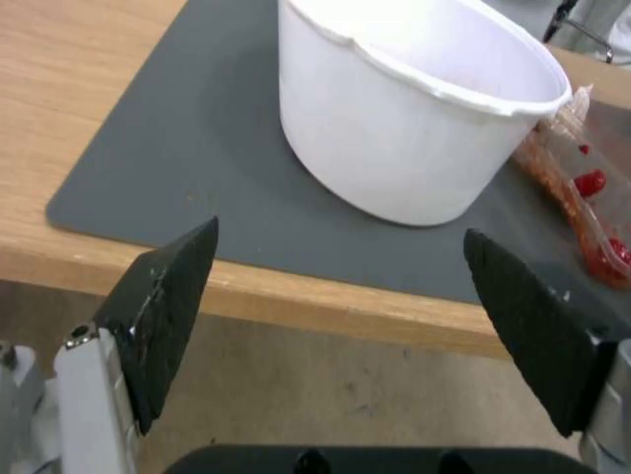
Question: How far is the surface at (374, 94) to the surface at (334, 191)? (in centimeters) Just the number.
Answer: 7.4

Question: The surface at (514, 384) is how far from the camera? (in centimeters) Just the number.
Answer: 108.5

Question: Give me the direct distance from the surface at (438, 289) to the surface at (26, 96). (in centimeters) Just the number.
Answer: 33.0

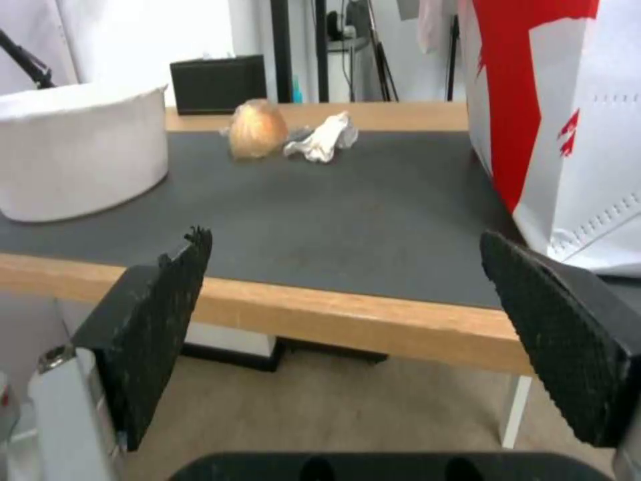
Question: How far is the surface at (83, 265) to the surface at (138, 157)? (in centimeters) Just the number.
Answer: 13.5

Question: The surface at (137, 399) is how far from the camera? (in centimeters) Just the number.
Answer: 7.9

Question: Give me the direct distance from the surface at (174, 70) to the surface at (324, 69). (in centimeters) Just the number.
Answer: 87.3

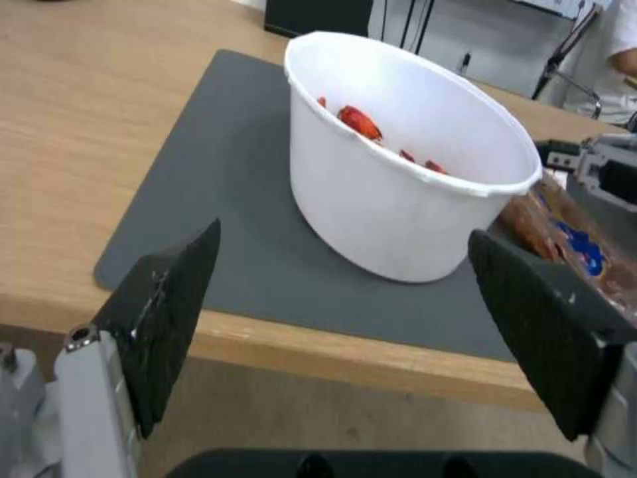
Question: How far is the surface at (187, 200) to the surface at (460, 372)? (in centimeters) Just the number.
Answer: 25.2

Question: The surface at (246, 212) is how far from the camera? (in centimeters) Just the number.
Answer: 30.0

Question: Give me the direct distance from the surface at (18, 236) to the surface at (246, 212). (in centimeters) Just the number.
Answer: 16.5

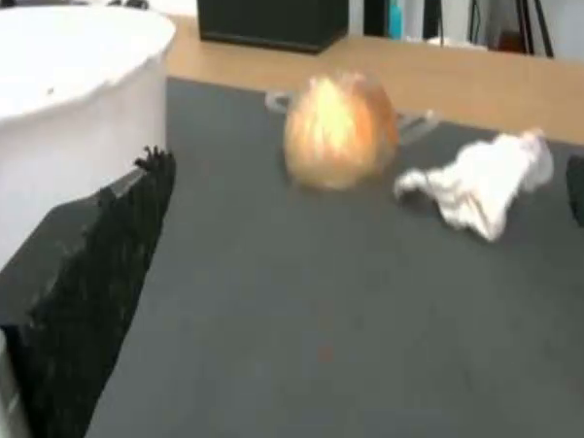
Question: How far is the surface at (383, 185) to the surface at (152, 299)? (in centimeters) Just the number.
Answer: 17.5

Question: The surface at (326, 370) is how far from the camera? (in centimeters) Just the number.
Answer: 23.7

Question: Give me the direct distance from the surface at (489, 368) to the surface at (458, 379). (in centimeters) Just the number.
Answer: 1.8

